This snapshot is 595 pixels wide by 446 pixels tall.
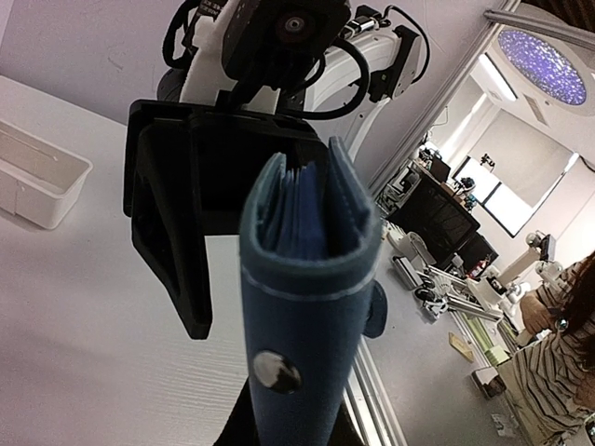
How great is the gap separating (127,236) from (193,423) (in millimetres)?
255

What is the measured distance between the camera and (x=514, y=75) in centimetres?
345.5

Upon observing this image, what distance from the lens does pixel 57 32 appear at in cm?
45.9

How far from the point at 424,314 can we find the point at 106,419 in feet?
2.23

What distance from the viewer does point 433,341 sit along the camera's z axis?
2.042 ft

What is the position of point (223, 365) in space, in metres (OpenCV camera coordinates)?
(-0.082, 0.162, 0.330)

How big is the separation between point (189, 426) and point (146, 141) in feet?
0.88

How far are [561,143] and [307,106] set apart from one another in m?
5.70

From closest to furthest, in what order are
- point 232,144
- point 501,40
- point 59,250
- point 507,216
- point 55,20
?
1. point 232,144
2. point 59,250
3. point 55,20
4. point 501,40
5. point 507,216

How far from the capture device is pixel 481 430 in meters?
0.45

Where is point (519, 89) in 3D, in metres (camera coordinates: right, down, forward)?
(3.350, -1.976, 3.699)

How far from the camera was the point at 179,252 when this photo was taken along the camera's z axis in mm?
101

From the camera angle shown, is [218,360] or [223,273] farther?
[223,273]

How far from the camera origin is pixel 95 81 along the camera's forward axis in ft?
1.82

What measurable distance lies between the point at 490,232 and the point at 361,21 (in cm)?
549.0

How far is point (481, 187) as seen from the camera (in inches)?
200.35

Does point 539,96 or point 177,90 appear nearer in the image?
point 177,90

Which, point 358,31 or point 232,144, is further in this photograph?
point 358,31

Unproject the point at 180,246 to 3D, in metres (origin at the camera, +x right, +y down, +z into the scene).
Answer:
(-0.039, 0.008, 0.102)

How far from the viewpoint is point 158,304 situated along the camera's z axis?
1.119ft

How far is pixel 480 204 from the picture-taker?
16.543 feet

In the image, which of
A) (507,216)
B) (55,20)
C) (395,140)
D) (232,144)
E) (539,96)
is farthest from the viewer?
(507,216)

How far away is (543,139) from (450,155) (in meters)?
1.79
